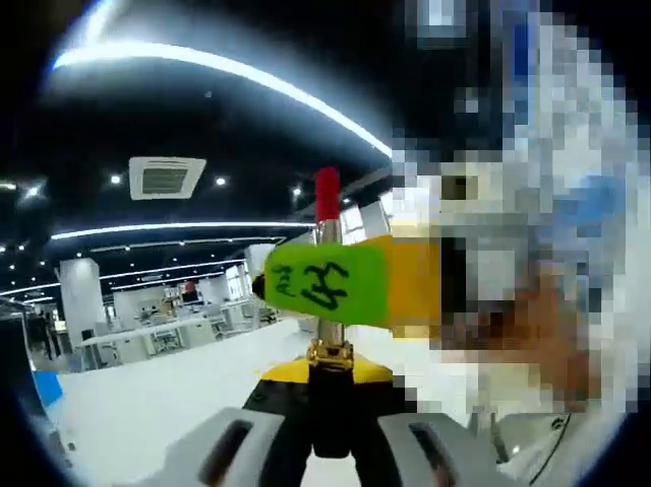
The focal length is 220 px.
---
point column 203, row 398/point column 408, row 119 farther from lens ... point column 408, row 119
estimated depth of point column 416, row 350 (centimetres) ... 46.0
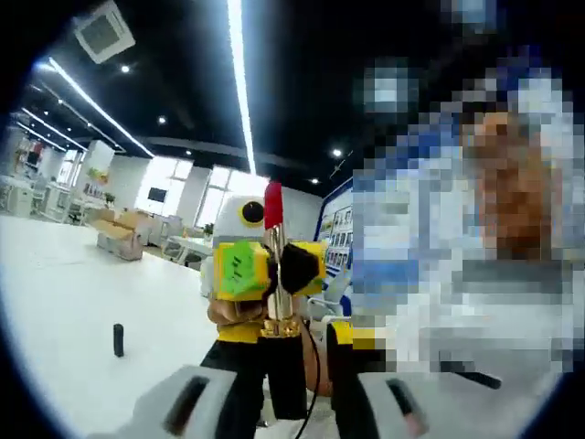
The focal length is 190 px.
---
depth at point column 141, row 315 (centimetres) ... 29.2
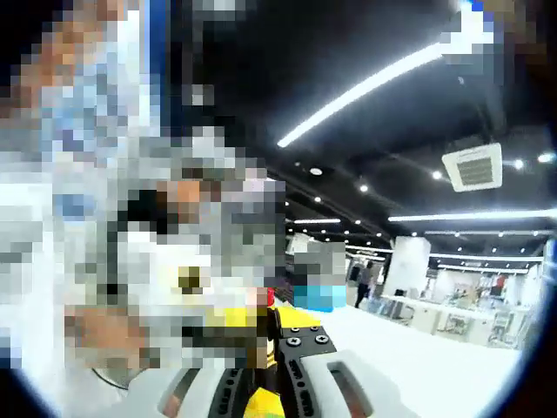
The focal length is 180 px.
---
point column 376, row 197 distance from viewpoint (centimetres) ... 356.8
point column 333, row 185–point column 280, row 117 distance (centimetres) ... 198.2
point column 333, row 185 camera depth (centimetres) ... 374.2
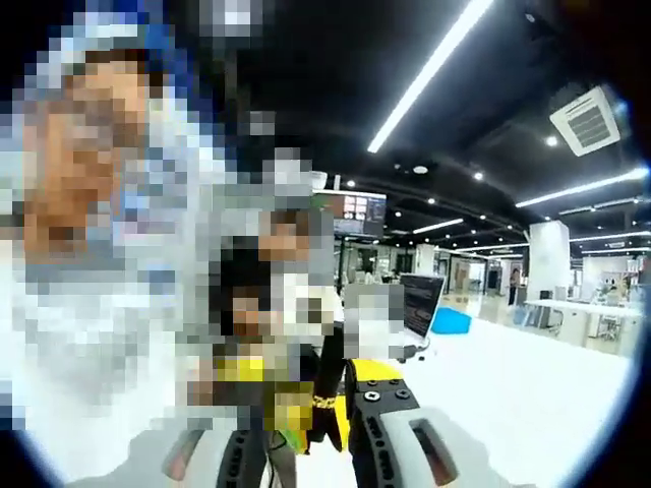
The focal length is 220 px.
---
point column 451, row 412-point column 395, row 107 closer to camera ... point column 451, row 412
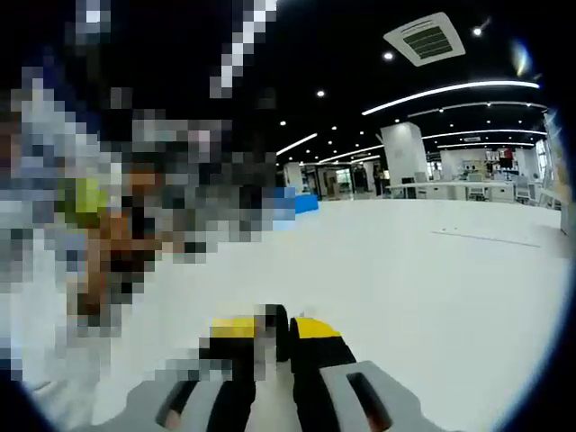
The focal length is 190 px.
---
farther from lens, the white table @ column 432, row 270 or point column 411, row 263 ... point column 411, row 263
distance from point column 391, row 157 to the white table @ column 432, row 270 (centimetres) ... 650.9
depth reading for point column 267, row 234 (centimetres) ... 61.3
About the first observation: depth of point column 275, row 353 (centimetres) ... 70.2
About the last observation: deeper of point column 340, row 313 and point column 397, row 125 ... point column 397, row 125
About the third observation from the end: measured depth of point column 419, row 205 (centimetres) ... 314.8
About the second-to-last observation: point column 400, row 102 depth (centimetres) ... 159.9
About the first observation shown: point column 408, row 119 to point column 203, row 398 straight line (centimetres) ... 380.9
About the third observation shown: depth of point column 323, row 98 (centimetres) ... 184.0
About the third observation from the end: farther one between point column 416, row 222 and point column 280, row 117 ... point column 416, row 222
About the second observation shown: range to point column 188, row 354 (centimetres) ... 25.2
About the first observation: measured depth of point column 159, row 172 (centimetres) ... 179.9
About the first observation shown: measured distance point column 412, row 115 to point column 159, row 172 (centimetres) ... 364.4
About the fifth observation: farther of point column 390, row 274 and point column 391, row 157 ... point column 391, row 157
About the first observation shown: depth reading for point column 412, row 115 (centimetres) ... 265.7
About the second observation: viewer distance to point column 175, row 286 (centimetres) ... 55.4
